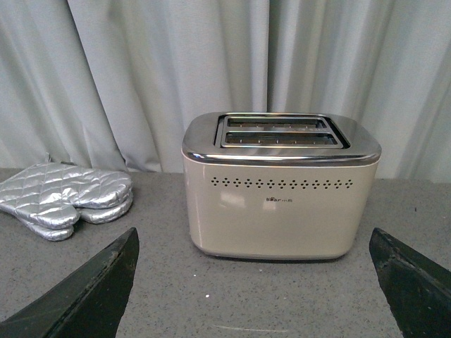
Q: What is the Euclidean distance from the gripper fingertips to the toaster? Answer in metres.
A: 0.243 m from the fingertips.
